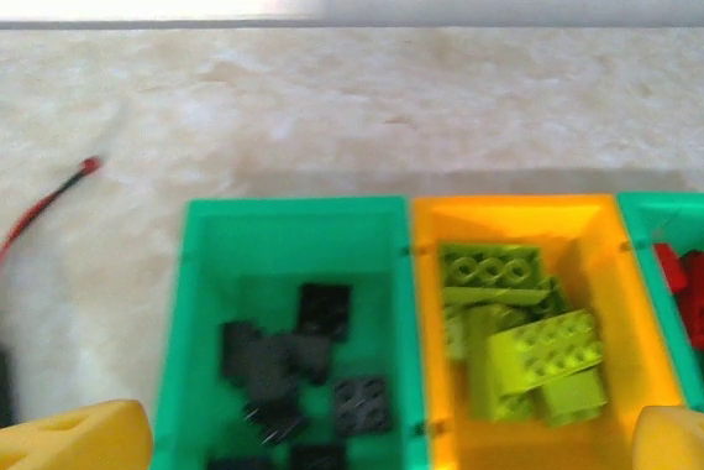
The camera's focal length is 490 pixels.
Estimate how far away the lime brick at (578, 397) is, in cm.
27.4
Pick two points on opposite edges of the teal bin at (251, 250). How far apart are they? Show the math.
True size: about 11.7 cm
Opposite edges: (164, 373), (420, 369)
Apparent size = sqrt((420 - 164)^2 + (373 - 369)^2) = 256 px
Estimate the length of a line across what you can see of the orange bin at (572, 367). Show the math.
True size: about 12.1 cm
Opposite edges: (427, 375), (670, 362)
Apparent size = sqrt((670 - 427)^2 + (375 - 362)^2) = 243 px
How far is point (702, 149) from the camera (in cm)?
40.7
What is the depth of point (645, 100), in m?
0.429
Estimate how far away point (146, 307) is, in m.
0.312
